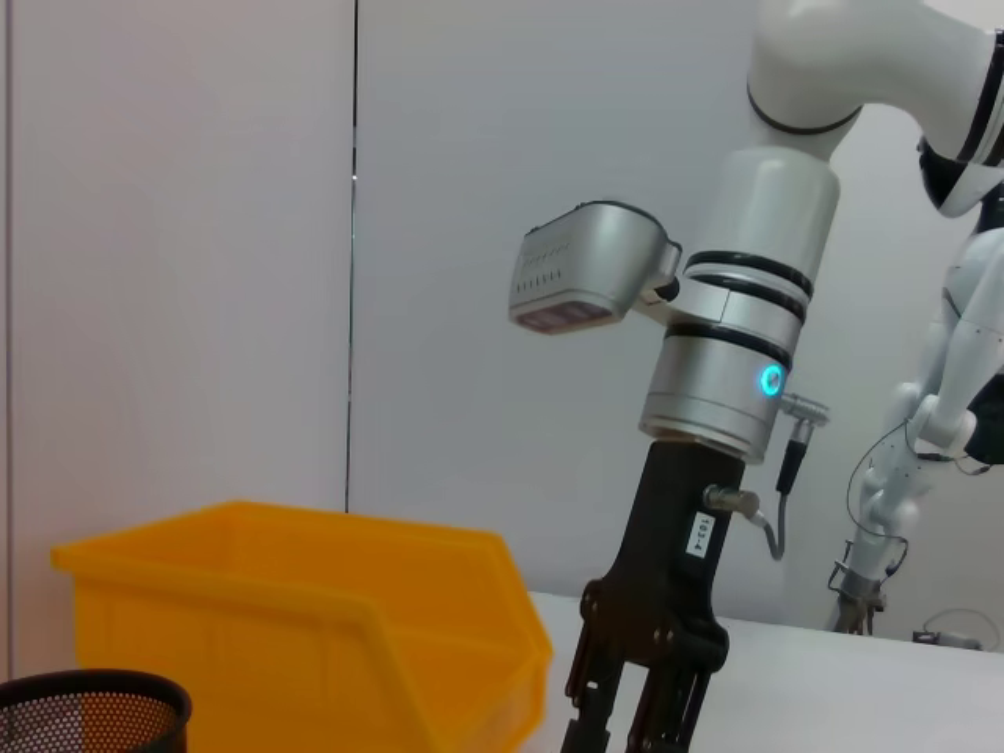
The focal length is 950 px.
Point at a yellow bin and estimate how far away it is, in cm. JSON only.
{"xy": [300, 629], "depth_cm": 42.4}
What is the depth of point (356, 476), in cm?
91.8
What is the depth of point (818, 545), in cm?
226.2
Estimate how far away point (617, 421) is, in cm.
84.6
